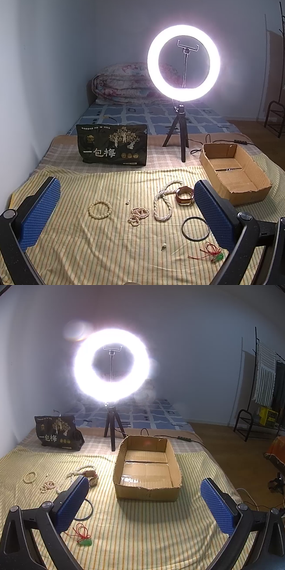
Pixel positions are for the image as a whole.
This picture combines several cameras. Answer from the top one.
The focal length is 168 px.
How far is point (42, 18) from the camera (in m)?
0.511
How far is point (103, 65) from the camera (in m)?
1.667
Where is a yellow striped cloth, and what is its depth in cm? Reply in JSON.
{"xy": [98, 254], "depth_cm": 27.6}
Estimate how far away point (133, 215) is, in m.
0.374
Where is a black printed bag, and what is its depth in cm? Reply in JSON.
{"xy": [112, 149], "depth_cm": 55.9}
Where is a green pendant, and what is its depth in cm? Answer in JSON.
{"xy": [212, 252], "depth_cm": 25.3}
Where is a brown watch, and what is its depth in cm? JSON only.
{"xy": [185, 195], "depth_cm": 42.8}
